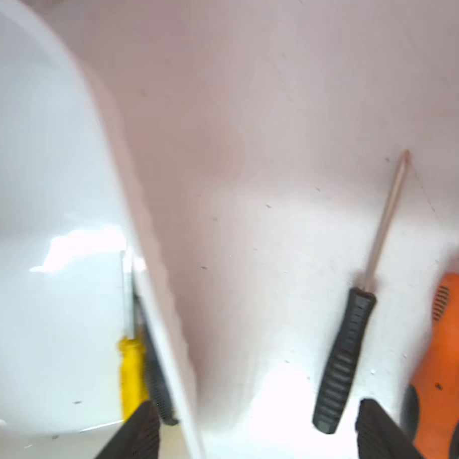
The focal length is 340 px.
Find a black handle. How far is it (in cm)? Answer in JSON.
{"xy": [343, 358], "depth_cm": 17.2}
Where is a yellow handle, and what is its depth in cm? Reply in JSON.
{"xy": [131, 346], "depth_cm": 19.7}
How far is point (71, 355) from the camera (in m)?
0.214
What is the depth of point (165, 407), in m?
0.185
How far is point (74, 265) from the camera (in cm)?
20.3
